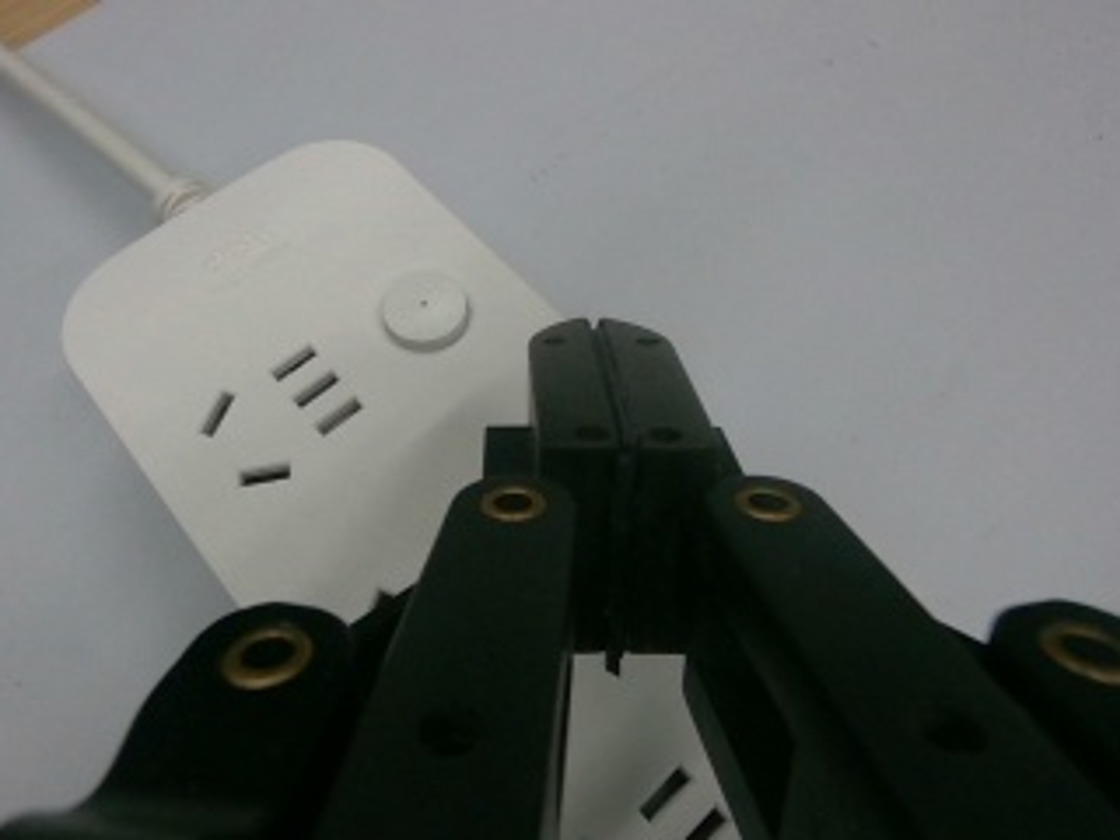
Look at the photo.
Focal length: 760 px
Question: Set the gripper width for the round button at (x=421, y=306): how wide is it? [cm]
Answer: 1.4

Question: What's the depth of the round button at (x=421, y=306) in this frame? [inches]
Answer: 5.0

